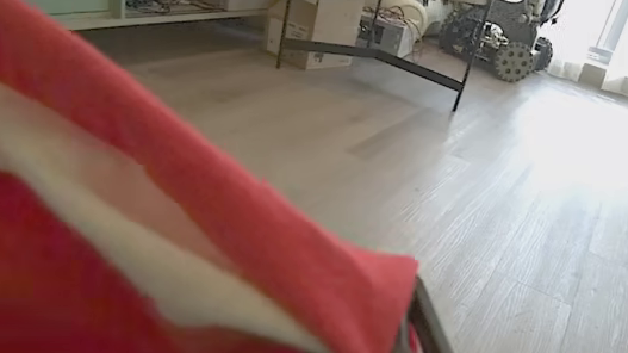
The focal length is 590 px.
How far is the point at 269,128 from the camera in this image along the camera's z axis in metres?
1.82

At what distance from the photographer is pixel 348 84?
2445 mm

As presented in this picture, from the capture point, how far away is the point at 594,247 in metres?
1.52

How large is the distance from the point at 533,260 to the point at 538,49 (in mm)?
2390

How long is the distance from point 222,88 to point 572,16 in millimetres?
2597

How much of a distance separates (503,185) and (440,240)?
1.673 feet

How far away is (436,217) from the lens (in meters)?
1.49

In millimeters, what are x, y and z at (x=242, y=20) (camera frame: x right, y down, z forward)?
(-341, -752, 2957)

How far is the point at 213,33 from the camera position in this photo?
270.5 cm

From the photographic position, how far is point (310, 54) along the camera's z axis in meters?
2.49

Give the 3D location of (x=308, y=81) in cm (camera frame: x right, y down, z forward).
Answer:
(-2.0, -36.8, 235.3)

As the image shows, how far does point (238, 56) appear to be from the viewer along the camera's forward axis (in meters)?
2.46

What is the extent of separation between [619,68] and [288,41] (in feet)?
7.55

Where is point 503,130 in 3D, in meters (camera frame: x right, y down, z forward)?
(0.761, -0.182, 2.330)

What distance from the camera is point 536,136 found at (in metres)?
2.33

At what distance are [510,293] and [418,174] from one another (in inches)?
22.32

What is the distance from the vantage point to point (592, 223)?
5.417 ft
